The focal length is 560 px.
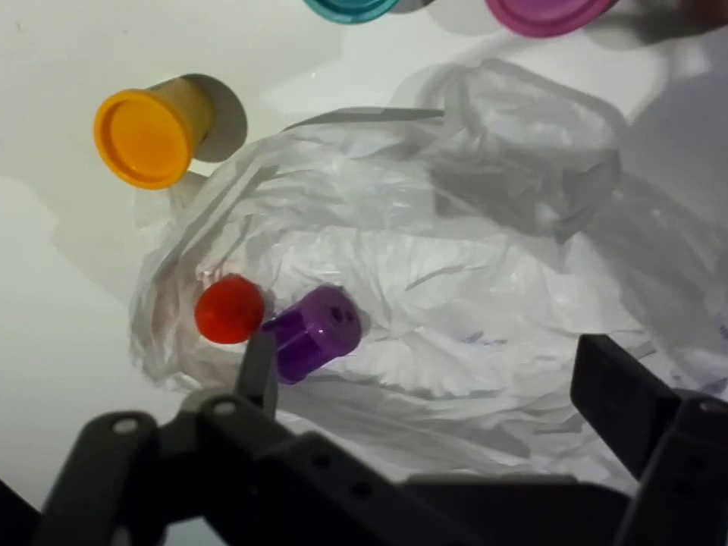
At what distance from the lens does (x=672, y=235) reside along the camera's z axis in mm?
279

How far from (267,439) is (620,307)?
29.3cm

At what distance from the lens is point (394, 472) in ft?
1.14

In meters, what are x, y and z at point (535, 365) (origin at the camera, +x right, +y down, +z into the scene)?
(0.111, 0.061, 0.372)

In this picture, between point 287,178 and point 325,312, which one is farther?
point 325,312

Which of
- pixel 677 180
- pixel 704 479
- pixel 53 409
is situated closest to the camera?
pixel 704 479

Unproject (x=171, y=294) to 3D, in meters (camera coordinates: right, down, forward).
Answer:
(-0.122, 0.014, 0.345)

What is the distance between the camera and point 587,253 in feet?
0.97

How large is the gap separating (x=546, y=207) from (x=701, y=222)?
8.3cm

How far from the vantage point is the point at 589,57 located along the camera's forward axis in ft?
0.90

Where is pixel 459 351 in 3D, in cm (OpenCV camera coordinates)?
(6.3, 5.2, 37.5)

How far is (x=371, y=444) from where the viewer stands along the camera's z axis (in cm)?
35.0

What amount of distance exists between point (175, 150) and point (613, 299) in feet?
0.85

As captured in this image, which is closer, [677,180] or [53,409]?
[677,180]

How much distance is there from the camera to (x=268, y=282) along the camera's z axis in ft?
1.20

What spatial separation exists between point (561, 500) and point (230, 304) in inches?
10.94

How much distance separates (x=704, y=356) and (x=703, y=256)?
0.161ft

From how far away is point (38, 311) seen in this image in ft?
1.40

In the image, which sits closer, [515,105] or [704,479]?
[704,479]

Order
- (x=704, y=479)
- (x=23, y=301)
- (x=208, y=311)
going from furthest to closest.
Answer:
1. (x=23, y=301)
2. (x=208, y=311)
3. (x=704, y=479)

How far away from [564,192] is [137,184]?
0.691ft

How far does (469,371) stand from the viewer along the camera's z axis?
384 millimetres

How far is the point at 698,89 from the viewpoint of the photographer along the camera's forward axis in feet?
0.90
